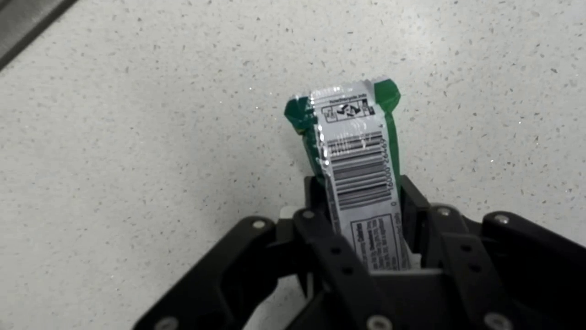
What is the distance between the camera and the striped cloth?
Striped cloth not found
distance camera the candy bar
About 145 mm
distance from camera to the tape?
Tape not found
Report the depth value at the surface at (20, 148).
About 272 mm
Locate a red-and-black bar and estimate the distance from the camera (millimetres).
Not in this picture
